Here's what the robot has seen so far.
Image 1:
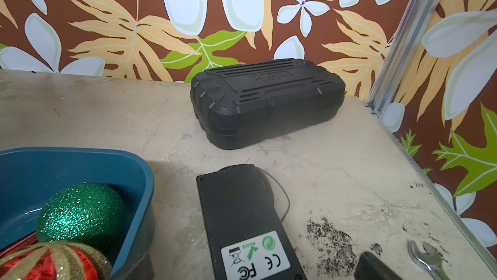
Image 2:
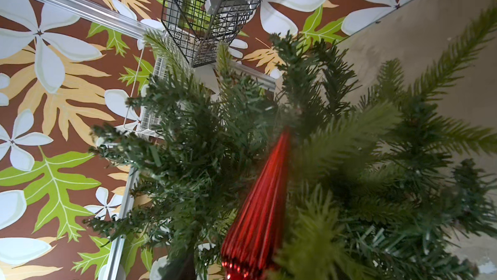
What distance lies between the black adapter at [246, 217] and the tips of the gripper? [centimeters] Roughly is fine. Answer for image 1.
10 centimetres
